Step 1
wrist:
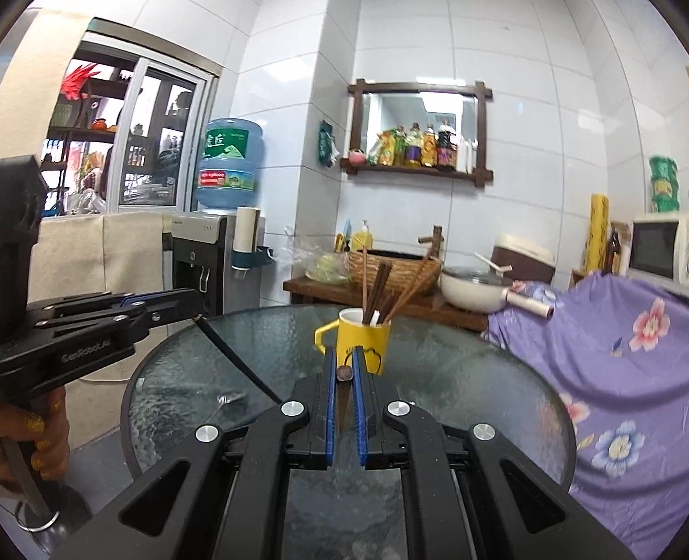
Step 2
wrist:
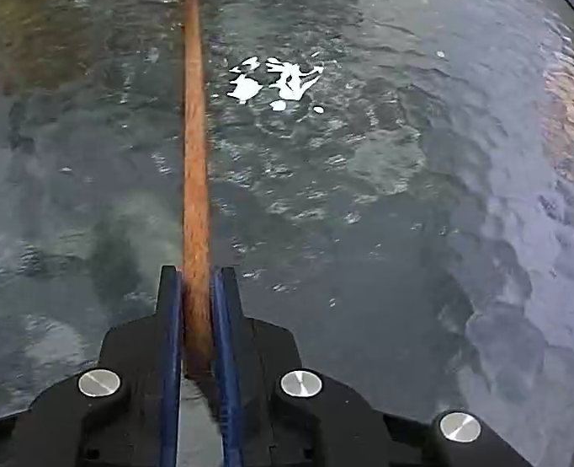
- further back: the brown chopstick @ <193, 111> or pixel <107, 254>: The brown chopstick @ <193, 111>.
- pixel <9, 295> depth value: 125 millimeters.
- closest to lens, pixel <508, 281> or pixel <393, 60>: Pixel <508, 281>.
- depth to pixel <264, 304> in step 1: 1262 millimeters.
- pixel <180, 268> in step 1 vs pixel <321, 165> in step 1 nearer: Pixel <180, 268> in step 1.
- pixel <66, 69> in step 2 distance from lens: 181 millimeters.
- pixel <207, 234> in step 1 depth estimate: 951 millimeters.
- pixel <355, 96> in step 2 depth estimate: 201 millimeters.
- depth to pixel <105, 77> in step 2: 182 millimeters.
